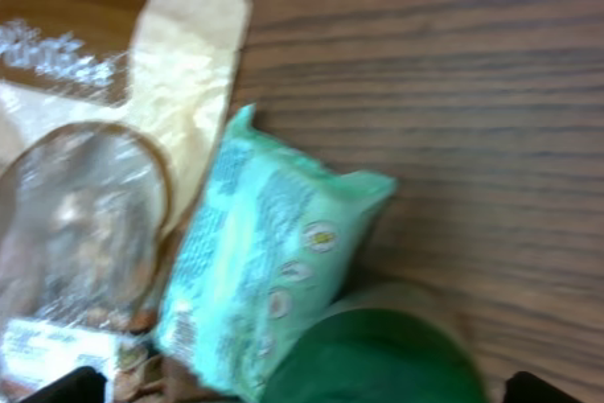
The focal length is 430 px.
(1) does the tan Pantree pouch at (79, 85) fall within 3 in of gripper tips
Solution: No.
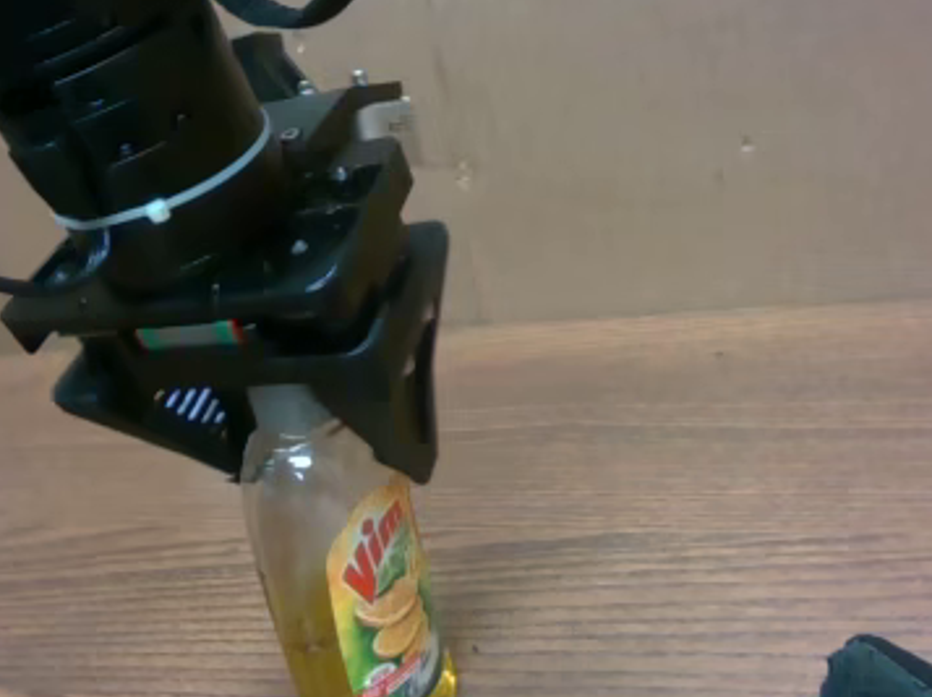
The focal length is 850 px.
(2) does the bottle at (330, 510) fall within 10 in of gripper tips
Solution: Yes.
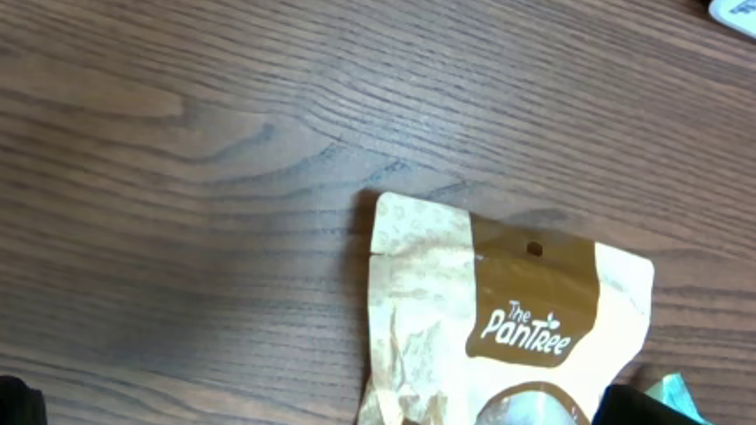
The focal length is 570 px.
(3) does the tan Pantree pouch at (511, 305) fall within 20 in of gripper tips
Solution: Yes.
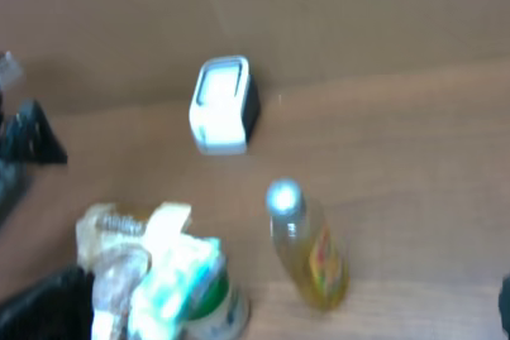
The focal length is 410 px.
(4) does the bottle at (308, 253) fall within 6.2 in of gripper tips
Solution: No.
